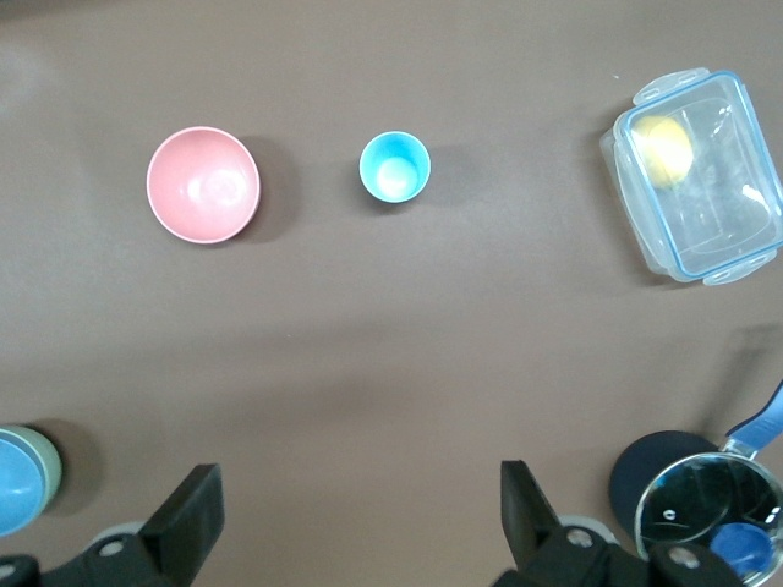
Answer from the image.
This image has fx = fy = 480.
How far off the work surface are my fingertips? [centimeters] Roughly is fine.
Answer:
44
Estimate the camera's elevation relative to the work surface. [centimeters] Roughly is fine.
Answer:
60
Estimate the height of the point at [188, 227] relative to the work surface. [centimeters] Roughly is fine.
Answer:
2
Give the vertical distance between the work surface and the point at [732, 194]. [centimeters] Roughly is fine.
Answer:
3
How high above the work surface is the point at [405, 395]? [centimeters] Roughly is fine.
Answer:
0
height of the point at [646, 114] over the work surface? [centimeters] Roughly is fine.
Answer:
3
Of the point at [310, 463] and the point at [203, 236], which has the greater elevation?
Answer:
point at [203, 236]
